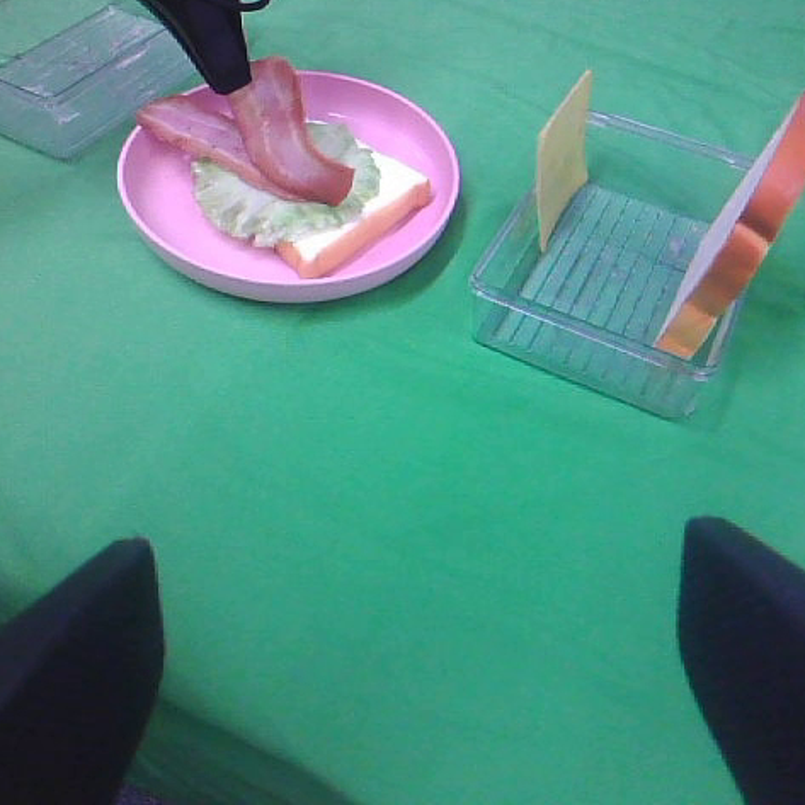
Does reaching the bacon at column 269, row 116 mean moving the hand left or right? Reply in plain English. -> Relative to the end effector, the bacon at column 269, row 116 falls on the left.
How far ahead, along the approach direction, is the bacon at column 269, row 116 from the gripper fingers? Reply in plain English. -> Projected onto the approach axis, the distance from the fingertips to the bacon at column 269, row 116 comes to 42.7 cm.
